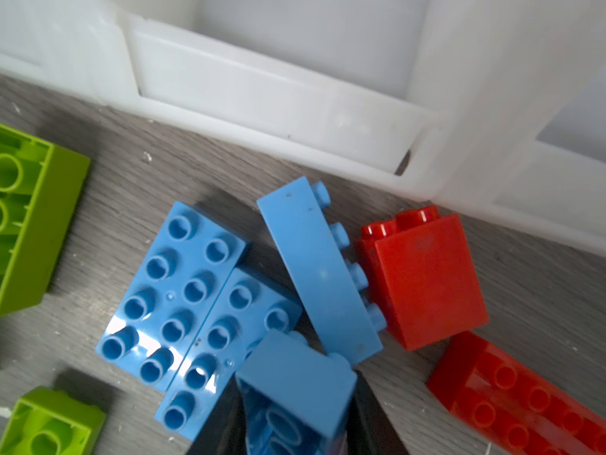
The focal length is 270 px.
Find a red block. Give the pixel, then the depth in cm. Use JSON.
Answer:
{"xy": [426, 280], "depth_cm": 9.4}

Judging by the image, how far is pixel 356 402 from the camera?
0.08 m

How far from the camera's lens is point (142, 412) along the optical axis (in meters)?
0.12

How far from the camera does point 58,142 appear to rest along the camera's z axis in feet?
0.38

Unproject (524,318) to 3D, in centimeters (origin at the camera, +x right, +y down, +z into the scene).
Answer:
(10.6, 4.1, 12.8)

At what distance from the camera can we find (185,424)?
9.7 cm

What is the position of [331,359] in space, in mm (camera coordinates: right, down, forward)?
(9, 39, 84)

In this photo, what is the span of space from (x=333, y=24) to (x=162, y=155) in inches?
3.70

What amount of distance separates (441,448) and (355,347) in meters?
0.08

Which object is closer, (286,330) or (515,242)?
(286,330)

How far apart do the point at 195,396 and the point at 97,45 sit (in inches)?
4.50

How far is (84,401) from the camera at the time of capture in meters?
0.12

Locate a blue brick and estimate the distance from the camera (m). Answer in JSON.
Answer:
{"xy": [291, 362], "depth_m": 0.081}

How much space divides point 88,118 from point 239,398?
12.8 cm

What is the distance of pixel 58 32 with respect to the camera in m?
0.07

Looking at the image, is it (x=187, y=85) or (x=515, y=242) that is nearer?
(x=187, y=85)

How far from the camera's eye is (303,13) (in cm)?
11.8

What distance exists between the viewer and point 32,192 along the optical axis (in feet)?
0.34

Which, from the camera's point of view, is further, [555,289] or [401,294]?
[555,289]
